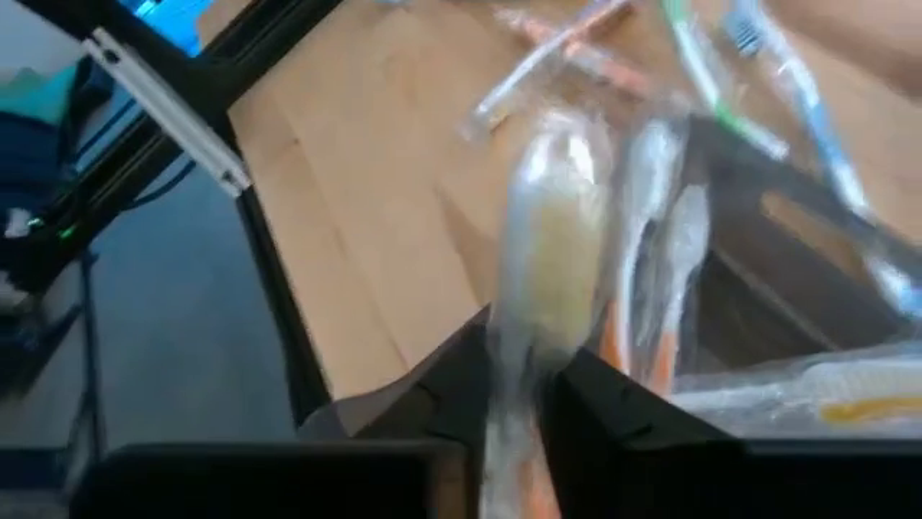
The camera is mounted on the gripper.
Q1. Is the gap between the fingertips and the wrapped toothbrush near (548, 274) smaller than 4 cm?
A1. yes

